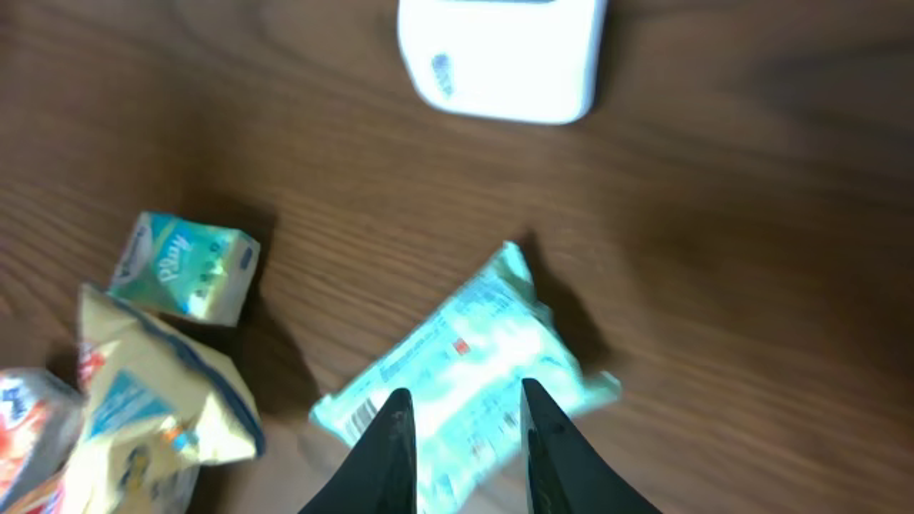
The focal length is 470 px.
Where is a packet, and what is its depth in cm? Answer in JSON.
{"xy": [189, 261], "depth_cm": 24.3}
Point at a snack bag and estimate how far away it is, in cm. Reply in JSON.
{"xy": [173, 421], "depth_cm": 19.8}
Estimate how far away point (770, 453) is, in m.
0.186
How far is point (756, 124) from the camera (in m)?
0.215
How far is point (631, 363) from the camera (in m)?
0.206
